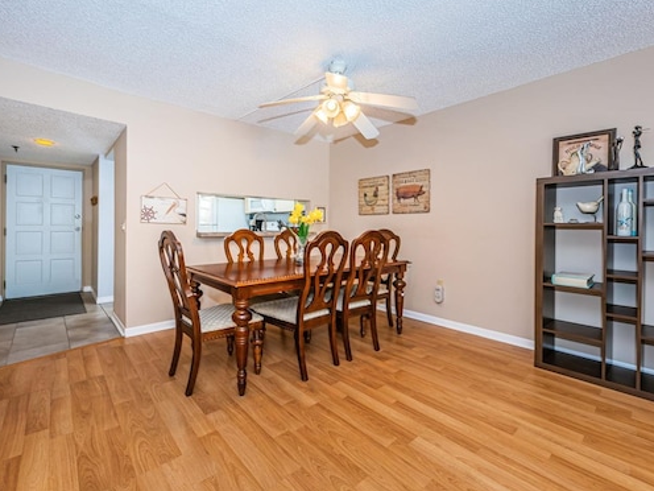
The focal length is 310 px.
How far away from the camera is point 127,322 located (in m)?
2.98

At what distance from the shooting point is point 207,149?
344 cm

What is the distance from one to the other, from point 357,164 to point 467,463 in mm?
3536

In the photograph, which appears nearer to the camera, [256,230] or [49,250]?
[256,230]

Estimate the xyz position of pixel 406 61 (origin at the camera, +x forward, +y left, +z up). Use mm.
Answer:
(2410, -602, 1397)

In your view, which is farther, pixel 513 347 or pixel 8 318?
pixel 8 318

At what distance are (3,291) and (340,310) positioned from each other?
5069 millimetres

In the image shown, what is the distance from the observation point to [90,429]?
1600 mm

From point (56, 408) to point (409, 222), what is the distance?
3.42m

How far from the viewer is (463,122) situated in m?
3.21

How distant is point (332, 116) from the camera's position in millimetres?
2380

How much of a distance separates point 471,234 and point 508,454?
2.10m

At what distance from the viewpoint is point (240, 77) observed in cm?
261

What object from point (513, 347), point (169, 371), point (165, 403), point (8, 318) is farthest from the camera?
point (8, 318)

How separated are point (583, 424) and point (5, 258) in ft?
21.7

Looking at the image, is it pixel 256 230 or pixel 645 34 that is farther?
pixel 256 230

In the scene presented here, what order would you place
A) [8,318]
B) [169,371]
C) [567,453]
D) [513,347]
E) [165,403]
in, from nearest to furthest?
[567,453], [165,403], [169,371], [513,347], [8,318]

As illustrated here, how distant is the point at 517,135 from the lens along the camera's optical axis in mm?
2864

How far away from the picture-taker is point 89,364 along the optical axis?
7.74 feet

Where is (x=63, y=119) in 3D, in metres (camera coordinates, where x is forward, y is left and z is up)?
(2.78, 2.38, 1.14)

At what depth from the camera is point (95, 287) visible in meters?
4.54

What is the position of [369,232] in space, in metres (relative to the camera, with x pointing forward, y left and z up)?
(2.48, -0.33, 0.10)

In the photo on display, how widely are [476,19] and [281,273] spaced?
2005 mm
